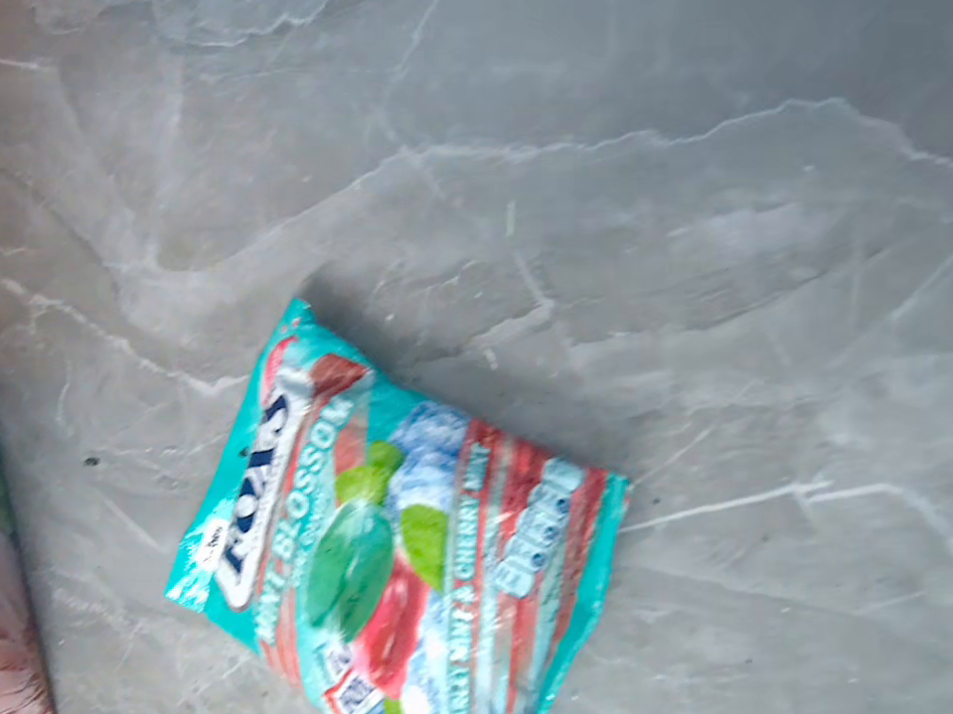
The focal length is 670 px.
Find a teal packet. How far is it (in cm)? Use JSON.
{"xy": [397, 548], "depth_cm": 21.7}
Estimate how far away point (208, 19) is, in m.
0.325
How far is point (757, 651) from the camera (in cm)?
19.6
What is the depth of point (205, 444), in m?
0.313
